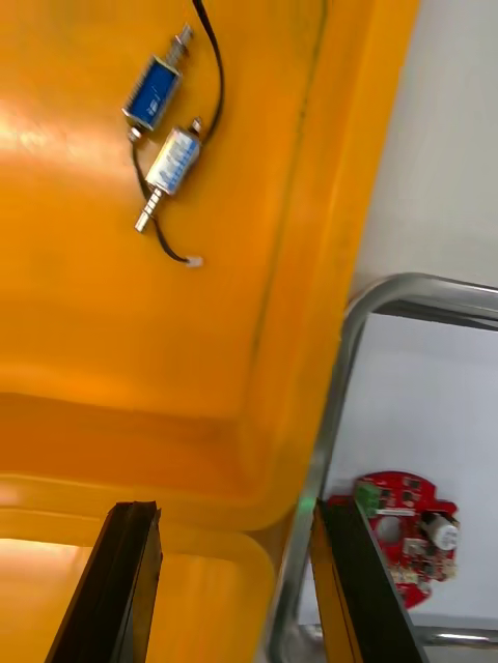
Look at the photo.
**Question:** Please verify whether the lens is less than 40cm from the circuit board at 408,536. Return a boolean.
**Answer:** true

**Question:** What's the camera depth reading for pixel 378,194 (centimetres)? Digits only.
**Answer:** 22.0

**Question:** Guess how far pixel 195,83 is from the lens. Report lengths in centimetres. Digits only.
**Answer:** 19.9

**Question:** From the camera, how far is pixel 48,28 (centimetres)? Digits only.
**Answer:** 18.8

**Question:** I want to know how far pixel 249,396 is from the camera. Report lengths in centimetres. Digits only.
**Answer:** 22.8

